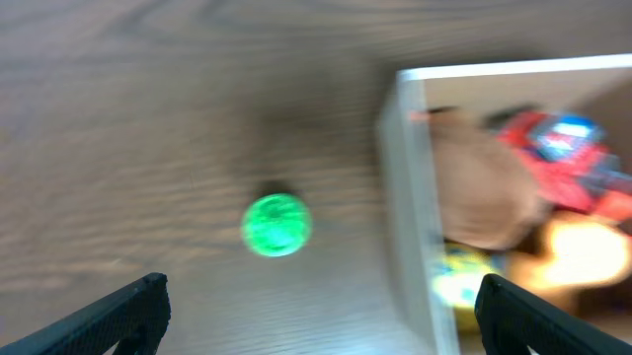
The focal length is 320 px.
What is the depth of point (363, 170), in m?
0.31
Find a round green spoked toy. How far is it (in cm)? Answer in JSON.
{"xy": [277, 220], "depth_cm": 27.1}
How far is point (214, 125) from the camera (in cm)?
31.5
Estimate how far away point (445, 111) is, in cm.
26.7
